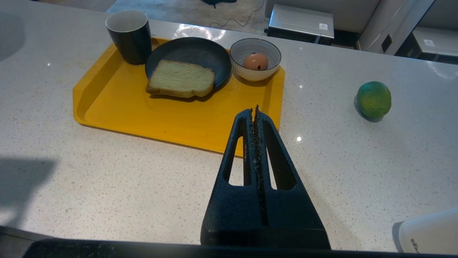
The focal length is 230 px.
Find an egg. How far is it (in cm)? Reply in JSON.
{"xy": [255, 63], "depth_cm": 52.2}
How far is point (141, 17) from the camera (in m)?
0.518
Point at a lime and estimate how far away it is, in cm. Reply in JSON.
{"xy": [374, 94], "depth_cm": 45.8}
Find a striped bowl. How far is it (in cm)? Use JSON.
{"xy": [248, 46], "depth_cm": 54.1}
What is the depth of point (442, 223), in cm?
27.7
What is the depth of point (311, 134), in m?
0.463
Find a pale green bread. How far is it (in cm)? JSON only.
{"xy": [180, 79], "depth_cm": 49.4}
